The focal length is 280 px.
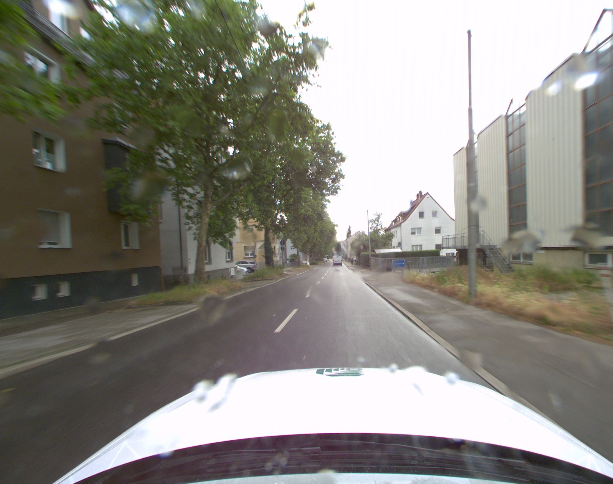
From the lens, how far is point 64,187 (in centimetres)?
1339

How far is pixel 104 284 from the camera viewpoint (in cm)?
1504

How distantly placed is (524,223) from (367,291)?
37.8 feet

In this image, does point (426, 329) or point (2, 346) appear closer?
point (426, 329)

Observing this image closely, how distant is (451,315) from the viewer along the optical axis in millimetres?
6712

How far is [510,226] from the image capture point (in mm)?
17894

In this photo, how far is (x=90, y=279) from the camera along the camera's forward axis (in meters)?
14.3

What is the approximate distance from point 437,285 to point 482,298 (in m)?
4.33

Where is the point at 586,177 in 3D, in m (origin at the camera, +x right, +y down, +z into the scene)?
(13.07, -2.99, 12.13)

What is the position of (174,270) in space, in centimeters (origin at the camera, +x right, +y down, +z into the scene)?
(-1006, 227, 2327)

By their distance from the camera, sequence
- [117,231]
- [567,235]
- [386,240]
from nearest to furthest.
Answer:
[567,235] < [117,231] < [386,240]

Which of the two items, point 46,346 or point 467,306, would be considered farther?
point 467,306

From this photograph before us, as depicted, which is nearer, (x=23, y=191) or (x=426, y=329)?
(x=426, y=329)

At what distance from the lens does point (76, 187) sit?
1398 cm

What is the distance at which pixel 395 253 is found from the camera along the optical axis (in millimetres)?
39758

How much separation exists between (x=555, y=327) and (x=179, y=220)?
77.5 feet

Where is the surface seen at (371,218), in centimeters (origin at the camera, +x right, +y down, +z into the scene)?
(1144, -386, 4793)

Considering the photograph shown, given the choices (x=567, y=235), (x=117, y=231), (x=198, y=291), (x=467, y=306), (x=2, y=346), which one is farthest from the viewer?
(x=117, y=231)

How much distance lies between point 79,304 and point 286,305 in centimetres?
998

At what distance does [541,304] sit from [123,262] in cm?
1826

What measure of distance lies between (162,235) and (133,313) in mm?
15032

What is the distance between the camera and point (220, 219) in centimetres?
1735

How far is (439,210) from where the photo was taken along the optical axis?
45769mm
